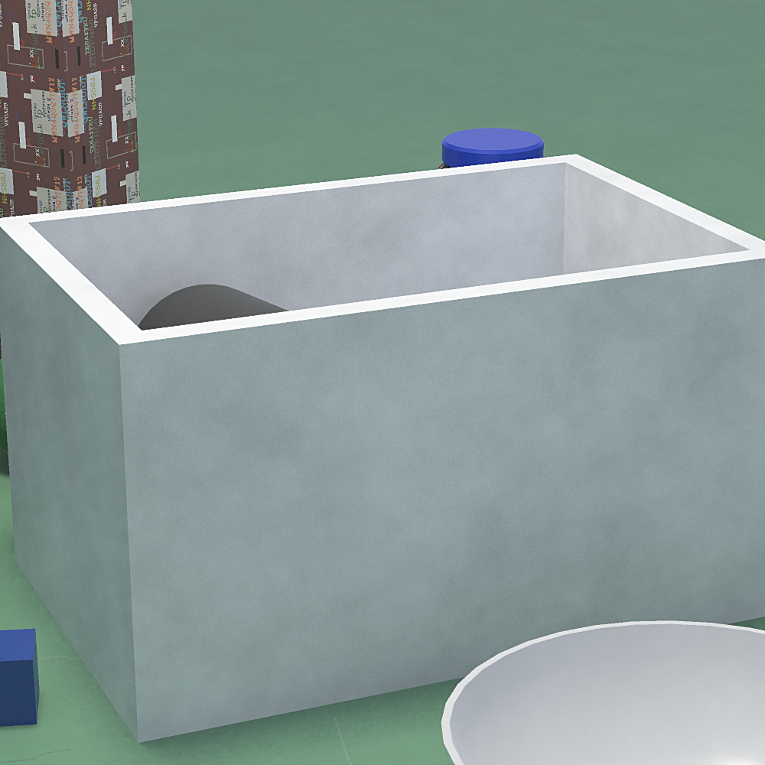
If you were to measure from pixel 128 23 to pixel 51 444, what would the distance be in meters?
0.341

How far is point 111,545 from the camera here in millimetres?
918

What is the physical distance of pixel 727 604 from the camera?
1.019m

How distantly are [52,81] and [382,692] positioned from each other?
42.8 cm

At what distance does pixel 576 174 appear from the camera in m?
1.123

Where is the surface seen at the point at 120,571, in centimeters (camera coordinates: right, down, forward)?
(-10.5, 7.6, 91.0)

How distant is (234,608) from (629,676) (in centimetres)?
16.1

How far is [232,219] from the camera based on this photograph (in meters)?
1.071

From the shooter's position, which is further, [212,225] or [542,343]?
[212,225]

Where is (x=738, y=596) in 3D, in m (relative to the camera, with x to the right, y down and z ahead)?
(0.160, 0.096, 1.020)

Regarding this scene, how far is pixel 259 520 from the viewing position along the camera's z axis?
912 mm

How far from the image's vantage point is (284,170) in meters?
1.823

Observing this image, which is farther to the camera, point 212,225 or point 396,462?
point 212,225

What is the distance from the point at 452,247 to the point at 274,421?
248 mm

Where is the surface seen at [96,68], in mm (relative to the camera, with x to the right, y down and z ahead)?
(-155, -170, 1232)

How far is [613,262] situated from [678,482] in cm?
15.2

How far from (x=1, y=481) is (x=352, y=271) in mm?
230

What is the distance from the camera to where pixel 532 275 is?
1145 mm

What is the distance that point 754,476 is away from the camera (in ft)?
3.290

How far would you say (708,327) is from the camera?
969 millimetres
